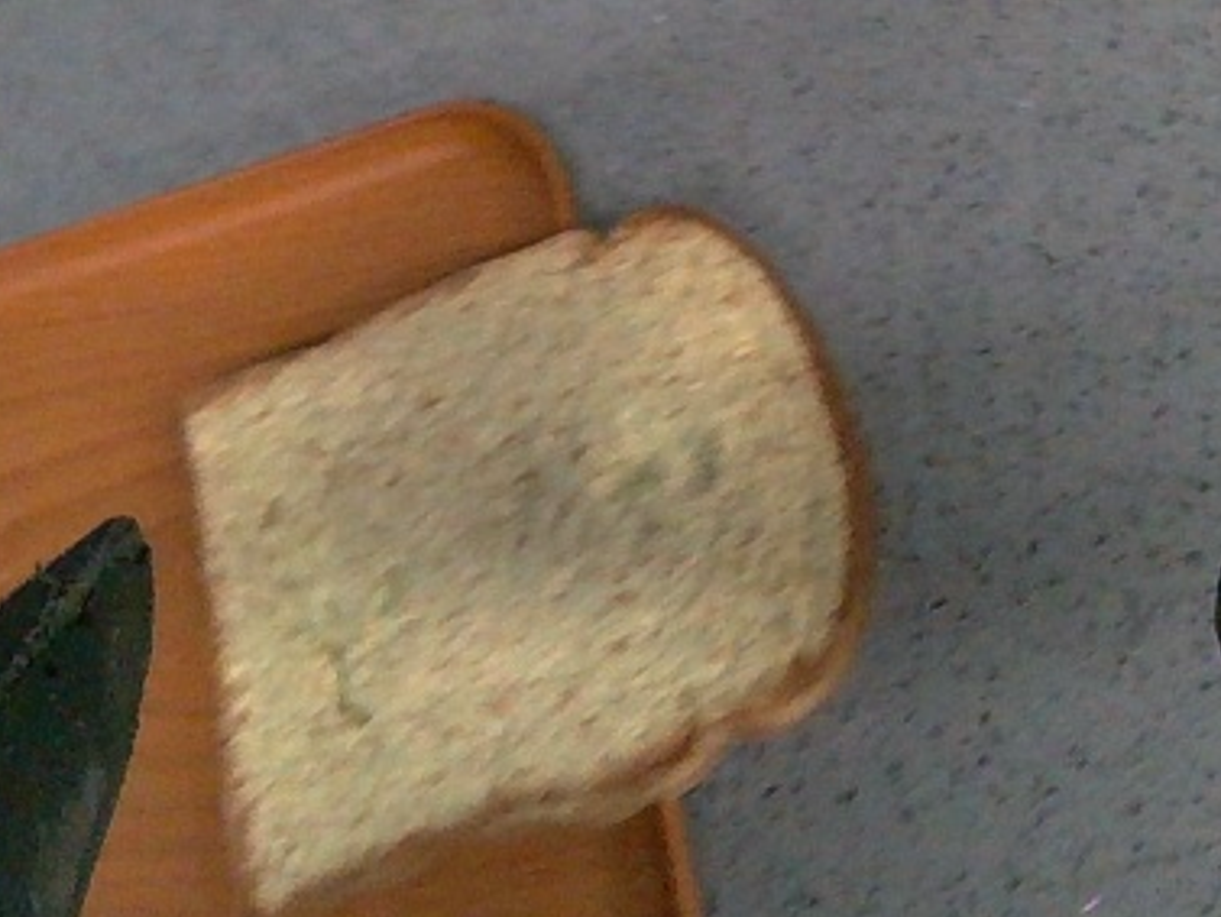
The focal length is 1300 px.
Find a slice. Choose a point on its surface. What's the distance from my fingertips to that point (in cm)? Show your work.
Where the fingertips would meet: pixel (682, 561), depth ≈ 10.0 cm
Slice: pixel (532, 529), depth ≈ 25.6 cm
Forward = object depth - fingertip depth = 25.6 - 10.0 = 15.6 cm
Right of the fingertips ≈ -1.7 cm
Down from the fingertips ≈ 2.9 cm
Distance = √(forward² + right² + down²) = √(15.6² + (-1.7)² + 2.9²) = 16.0 cm
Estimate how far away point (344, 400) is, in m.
0.285
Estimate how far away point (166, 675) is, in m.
0.296
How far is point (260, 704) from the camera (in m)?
0.268
